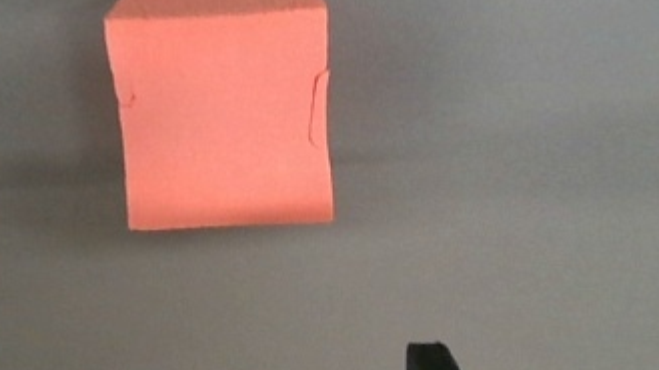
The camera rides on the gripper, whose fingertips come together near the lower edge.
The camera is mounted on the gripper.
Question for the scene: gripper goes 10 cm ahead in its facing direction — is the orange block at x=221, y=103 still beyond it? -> nope
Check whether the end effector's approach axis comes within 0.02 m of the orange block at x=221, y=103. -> nope
